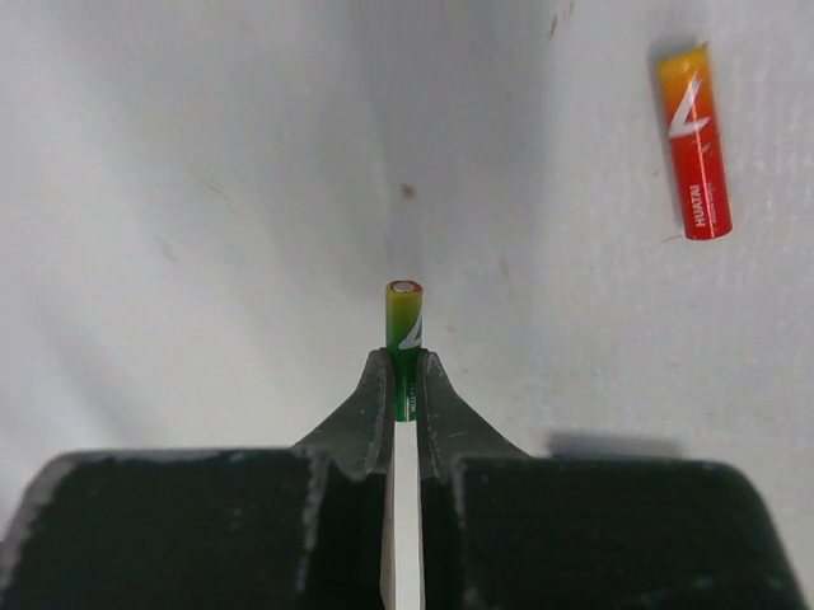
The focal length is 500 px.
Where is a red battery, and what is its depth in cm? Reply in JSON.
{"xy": [693, 142], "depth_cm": 11.1}
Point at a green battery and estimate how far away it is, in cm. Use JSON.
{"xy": [405, 318], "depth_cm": 13.4}
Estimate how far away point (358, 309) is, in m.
0.175
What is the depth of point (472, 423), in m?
0.092
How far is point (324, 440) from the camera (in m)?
0.084
